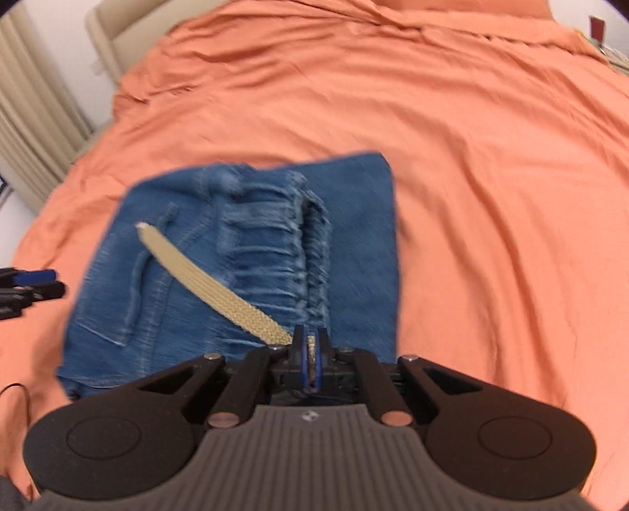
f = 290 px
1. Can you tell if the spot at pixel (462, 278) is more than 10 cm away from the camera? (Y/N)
Y
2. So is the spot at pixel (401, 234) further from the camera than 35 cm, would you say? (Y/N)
N
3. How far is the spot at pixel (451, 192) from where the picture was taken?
22.2 cm
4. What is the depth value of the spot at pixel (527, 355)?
14.2 cm
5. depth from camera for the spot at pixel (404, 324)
18.1 cm
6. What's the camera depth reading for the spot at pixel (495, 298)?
16.7 cm
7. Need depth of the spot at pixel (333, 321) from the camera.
18.3 cm
